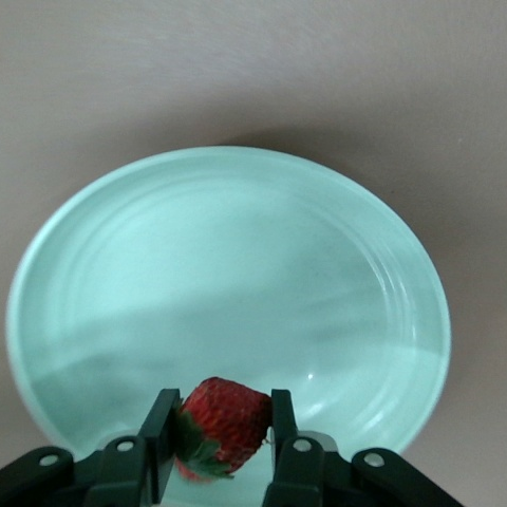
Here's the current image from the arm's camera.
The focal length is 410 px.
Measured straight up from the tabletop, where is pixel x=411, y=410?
2.3 cm

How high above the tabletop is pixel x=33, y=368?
2.4 cm

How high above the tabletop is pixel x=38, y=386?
2.4 cm

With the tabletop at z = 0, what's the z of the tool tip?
5.0 cm

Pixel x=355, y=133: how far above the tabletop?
0.0 cm

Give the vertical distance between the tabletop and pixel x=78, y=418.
1.9 cm

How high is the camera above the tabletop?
17.8 cm

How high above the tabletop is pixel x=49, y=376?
2.0 cm

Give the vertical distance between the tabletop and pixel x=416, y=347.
1.8 cm

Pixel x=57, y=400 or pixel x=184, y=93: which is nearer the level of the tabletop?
Pixel x=184, y=93

